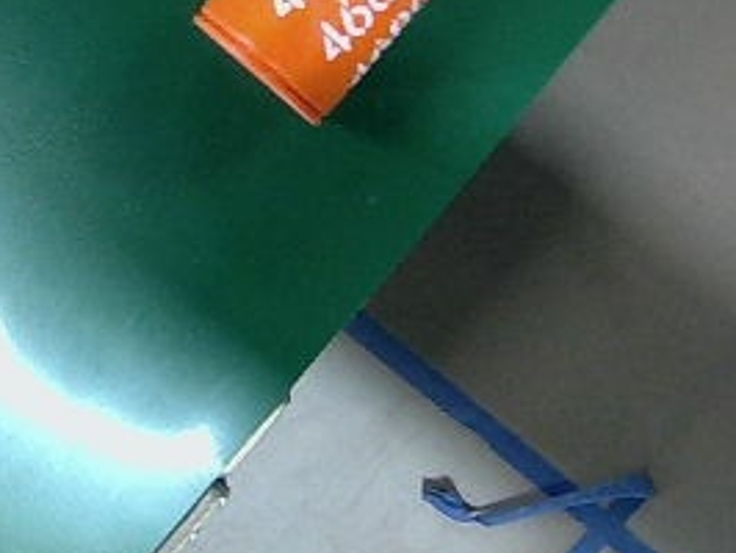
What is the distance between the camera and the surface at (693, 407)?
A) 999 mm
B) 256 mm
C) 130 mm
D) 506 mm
D

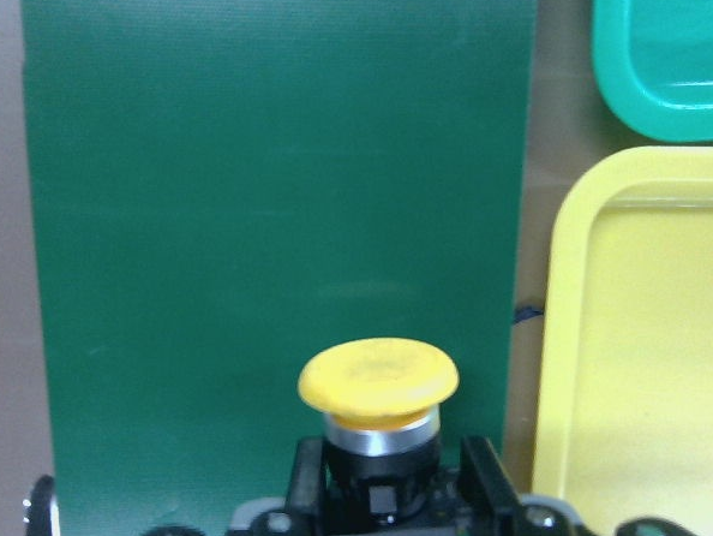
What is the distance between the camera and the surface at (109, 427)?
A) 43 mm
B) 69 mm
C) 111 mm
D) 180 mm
D

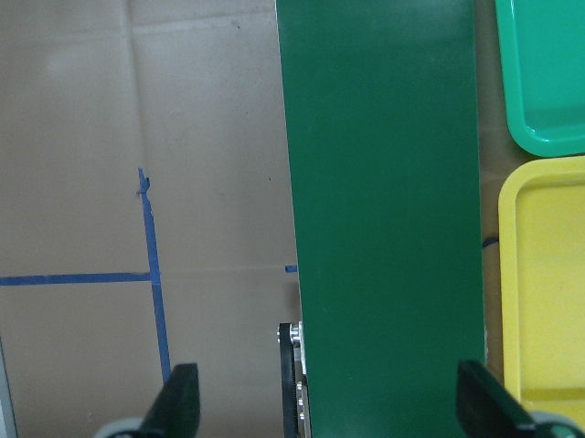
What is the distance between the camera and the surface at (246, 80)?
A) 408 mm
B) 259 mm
A

